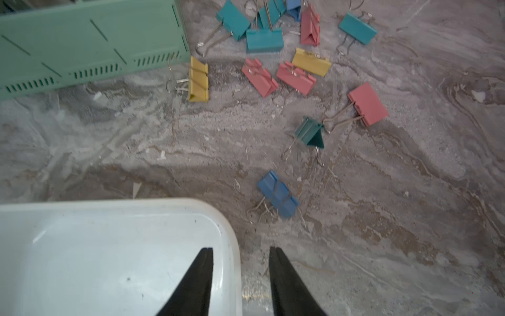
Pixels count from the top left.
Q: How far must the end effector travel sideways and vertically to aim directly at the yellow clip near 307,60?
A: right: 0.089 m, up: 0.088 m
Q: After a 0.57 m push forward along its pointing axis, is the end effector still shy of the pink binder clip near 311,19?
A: no
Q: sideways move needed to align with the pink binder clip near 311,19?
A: right: 0.098 m
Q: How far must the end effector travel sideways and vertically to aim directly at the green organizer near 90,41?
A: left: 0.168 m, up: 0.106 m
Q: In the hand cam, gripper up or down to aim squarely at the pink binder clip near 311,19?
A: up
